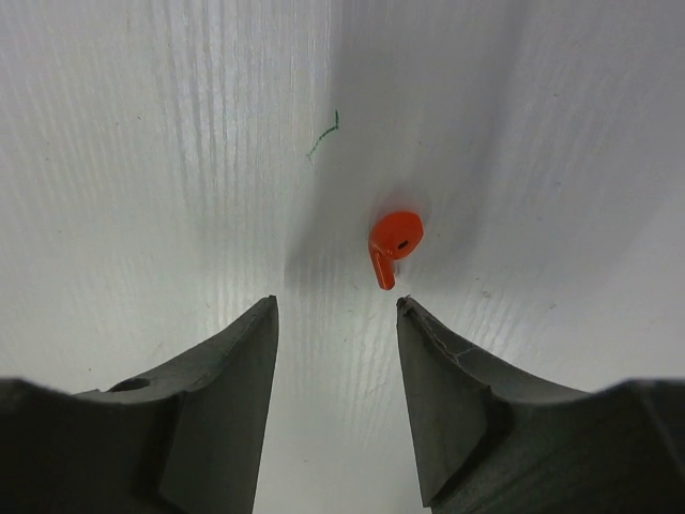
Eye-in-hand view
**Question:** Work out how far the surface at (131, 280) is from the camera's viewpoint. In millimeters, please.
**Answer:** 164

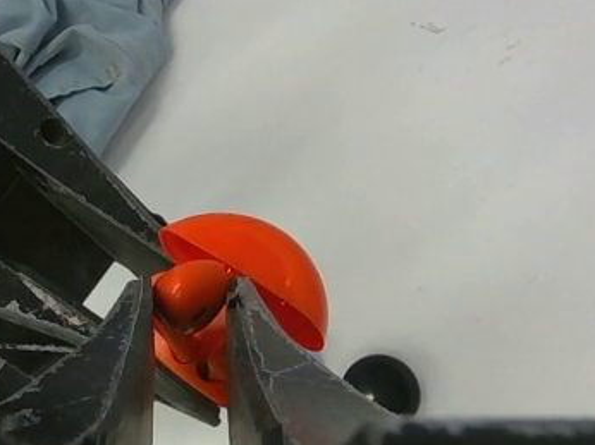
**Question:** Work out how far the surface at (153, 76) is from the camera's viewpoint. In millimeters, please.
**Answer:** 616

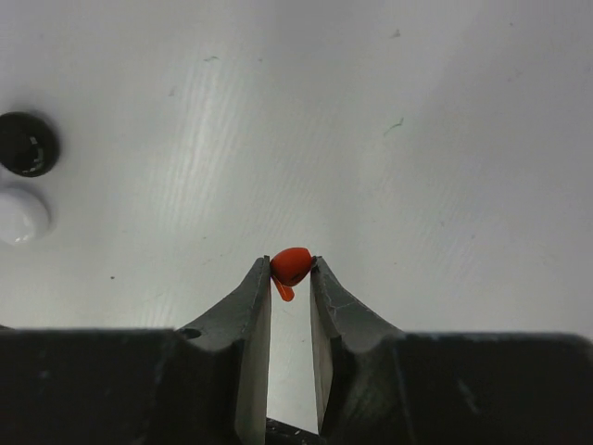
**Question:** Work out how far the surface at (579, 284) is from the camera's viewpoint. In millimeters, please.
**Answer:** 282

